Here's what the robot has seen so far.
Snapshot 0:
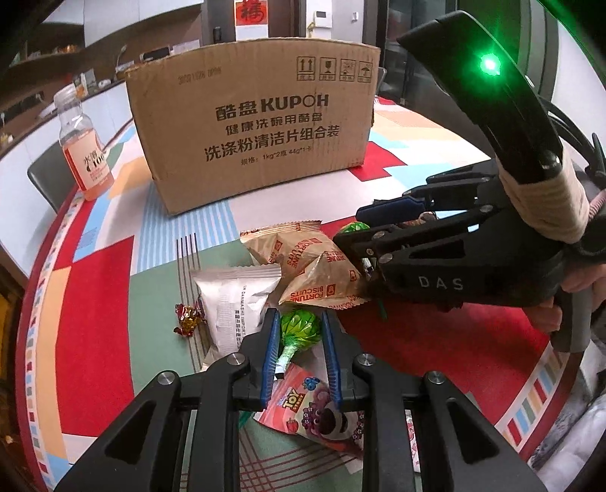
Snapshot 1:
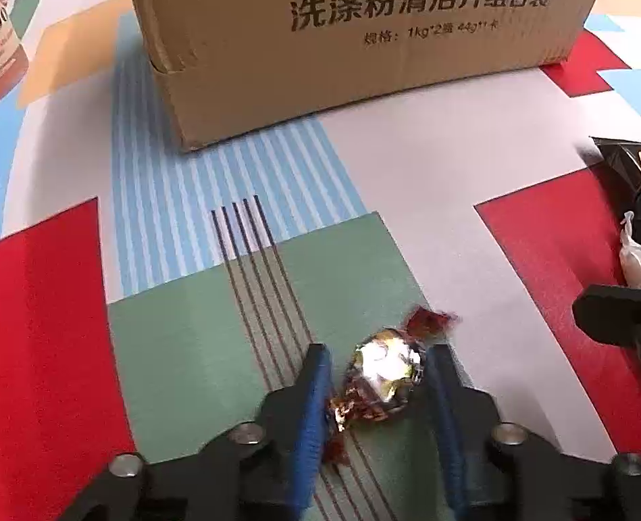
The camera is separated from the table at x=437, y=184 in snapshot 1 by 0.16 m.
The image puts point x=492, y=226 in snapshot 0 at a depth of 0.07 m.
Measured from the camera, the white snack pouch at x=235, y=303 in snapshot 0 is 0.11 m away.
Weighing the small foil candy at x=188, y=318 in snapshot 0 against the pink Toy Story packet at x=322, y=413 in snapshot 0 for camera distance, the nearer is the pink Toy Story packet.
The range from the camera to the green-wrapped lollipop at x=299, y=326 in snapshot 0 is 0.11 m.
